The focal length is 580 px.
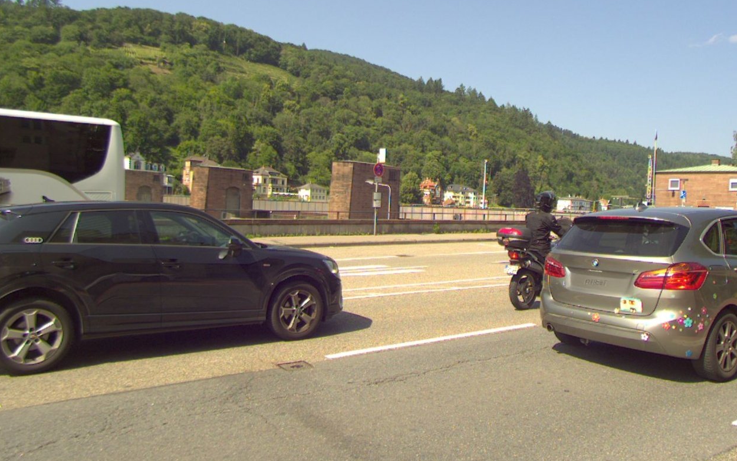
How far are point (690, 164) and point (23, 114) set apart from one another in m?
72.6

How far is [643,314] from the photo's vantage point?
5.19m

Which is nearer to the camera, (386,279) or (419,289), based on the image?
(419,289)

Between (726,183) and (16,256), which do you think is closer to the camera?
(16,256)

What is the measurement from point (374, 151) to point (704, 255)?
2117cm

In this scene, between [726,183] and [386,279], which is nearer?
[386,279]

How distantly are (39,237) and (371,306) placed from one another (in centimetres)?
451

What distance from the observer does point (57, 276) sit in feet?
17.4

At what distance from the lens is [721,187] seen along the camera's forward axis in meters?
65.6

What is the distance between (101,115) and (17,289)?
963cm

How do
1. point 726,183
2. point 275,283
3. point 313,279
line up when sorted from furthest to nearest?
point 726,183 > point 313,279 > point 275,283

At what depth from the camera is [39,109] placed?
519 inches

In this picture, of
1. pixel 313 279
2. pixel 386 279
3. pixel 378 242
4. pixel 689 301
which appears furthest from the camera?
pixel 378 242

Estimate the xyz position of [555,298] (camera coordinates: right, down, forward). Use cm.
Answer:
(191, 67, 588)

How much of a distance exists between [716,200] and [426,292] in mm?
68635

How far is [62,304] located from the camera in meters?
5.59

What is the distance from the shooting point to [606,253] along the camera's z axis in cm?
541

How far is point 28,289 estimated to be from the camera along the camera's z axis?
552cm

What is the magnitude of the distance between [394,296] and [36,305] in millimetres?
5537

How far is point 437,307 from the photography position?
8.61 metres

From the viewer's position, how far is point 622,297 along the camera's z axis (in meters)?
5.24

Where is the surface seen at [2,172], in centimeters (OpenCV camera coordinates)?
(-788, -121, 1278)

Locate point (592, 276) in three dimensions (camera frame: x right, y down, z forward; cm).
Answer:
(215, 42, 548)
